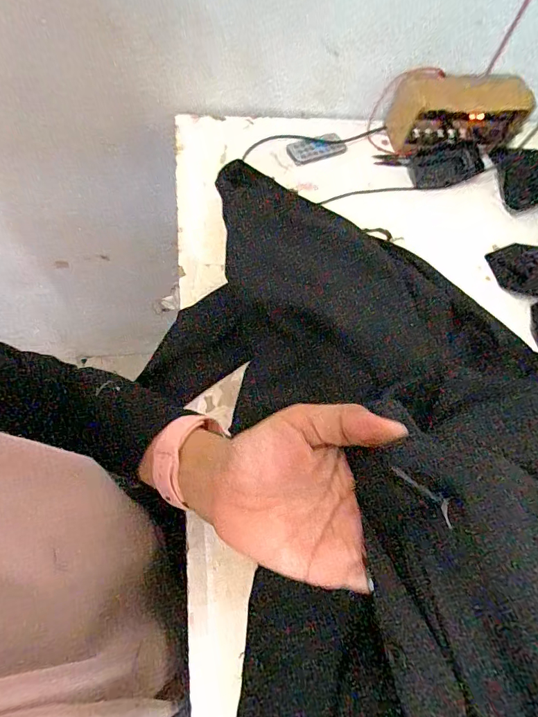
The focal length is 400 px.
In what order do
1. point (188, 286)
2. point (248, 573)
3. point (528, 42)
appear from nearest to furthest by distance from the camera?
point (248, 573) < point (188, 286) < point (528, 42)

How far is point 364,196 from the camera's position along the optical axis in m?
0.547

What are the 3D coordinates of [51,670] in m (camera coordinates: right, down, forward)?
(-0.095, 0.137, 0.173)

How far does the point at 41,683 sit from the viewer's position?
0.167 metres

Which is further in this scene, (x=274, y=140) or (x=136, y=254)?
(x=274, y=140)

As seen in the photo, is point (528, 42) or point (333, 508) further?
point (528, 42)

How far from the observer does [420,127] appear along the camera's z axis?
556 millimetres

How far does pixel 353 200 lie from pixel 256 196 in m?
0.152

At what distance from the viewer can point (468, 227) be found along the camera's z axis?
53.7 cm

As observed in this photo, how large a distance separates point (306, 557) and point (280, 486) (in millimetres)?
38

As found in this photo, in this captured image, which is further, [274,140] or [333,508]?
[274,140]

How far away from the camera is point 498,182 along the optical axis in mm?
566

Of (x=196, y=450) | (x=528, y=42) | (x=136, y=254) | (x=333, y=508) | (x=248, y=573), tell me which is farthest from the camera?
(x=528, y=42)

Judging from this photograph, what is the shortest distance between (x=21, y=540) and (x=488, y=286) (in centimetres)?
53.4

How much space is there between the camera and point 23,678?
16.0cm

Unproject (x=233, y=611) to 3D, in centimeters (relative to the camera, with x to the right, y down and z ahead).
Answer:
(-3.0, 21.3, 33.5)

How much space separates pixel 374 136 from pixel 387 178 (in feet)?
0.257

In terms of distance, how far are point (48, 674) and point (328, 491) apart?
0.150m

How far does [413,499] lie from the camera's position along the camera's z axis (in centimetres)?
38.4

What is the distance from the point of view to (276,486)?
21.2 centimetres

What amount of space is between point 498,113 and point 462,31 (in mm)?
112

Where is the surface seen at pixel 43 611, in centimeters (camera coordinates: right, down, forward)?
(-10.1, 11.3, 17.6)

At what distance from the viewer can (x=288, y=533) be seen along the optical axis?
0.211 metres
